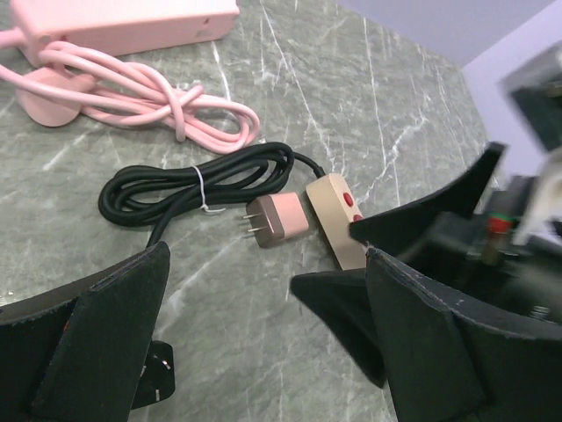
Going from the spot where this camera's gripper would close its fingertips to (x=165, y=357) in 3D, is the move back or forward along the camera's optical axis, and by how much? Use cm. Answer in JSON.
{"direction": "forward", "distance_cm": 7.0}

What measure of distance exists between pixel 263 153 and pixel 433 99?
18.97 inches

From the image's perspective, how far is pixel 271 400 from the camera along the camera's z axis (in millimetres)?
268

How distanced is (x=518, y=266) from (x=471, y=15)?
2.352 ft

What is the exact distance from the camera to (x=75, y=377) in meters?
0.083

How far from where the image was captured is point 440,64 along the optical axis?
726mm

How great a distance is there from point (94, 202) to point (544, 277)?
0.886ft

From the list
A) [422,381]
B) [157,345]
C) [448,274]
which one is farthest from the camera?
[157,345]

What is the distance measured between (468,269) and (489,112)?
78.7 cm

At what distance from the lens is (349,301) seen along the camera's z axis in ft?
0.613

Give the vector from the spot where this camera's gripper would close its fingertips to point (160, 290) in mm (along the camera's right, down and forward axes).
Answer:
(-43, 14, -9)

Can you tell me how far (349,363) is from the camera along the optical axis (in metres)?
0.321

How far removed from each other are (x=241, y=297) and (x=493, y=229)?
0.199m

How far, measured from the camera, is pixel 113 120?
260 millimetres

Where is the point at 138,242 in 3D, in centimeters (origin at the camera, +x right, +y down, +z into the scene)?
(-10.5, 2.1, 25.5)

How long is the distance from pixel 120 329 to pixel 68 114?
0.204m

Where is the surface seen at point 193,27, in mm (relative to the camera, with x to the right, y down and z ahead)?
(-82, -177, 326)

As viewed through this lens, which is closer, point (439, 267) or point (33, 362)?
point (33, 362)

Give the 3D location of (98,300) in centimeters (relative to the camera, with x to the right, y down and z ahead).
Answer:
(-4.9, 2.4, 9.3)

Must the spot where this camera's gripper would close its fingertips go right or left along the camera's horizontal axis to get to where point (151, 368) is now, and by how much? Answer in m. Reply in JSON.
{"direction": "left", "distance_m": 0.073}

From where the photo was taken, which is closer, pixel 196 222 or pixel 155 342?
pixel 155 342

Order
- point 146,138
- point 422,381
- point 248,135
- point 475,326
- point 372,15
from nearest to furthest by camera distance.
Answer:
point 475,326, point 422,381, point 146,138, point 248,135, point 372,15

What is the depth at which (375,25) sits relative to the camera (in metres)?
0.614

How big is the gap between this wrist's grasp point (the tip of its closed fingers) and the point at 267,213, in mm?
149

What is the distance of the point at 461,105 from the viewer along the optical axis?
708mm

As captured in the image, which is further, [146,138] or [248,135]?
[248,135]

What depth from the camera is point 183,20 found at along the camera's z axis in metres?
0.307
